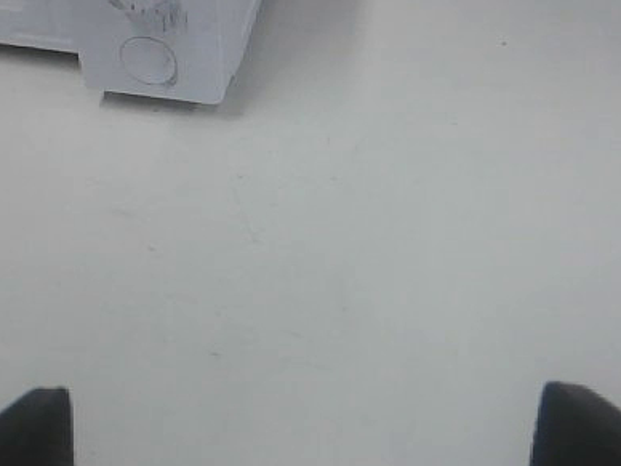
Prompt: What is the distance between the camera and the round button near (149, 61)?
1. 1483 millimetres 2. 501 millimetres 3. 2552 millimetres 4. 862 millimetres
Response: 2

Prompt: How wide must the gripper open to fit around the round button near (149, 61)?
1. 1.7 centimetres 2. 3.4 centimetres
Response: 2

